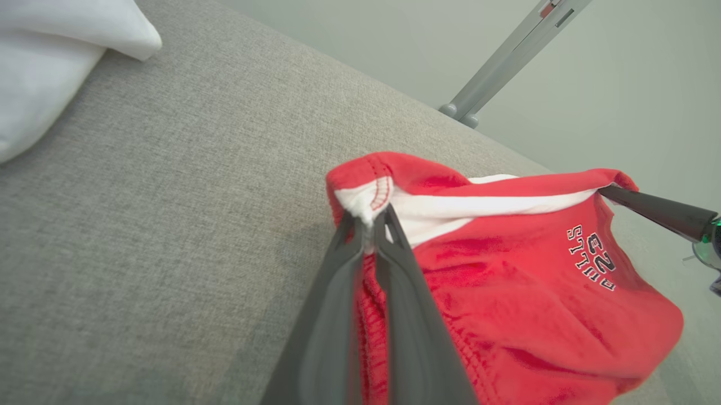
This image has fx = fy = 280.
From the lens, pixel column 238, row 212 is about 130 mm away.
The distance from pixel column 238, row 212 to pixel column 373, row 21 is 502 mm.
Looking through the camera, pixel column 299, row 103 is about 193 mm away.
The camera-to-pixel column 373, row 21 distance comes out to 501 mm.
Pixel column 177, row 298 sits 102 mm from the camera.
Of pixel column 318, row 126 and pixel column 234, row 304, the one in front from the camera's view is pixel column 234, row 304.
